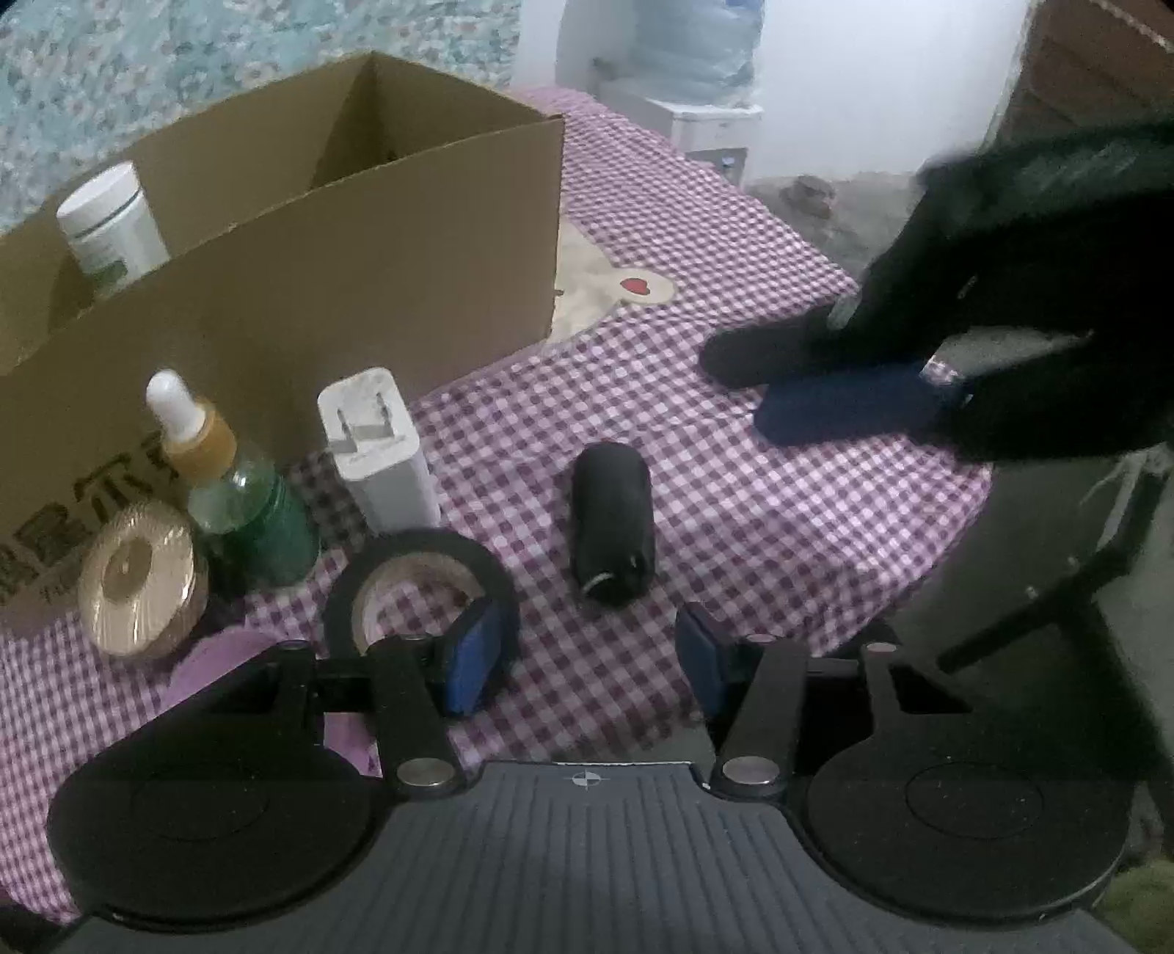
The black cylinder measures 0.030 m across.
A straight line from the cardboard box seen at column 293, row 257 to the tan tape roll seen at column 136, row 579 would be 0.114 m long.
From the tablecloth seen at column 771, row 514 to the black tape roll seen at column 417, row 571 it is 0.135 m.
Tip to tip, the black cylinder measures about 0.063 m.
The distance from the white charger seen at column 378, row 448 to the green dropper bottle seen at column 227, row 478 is 0.048 m.
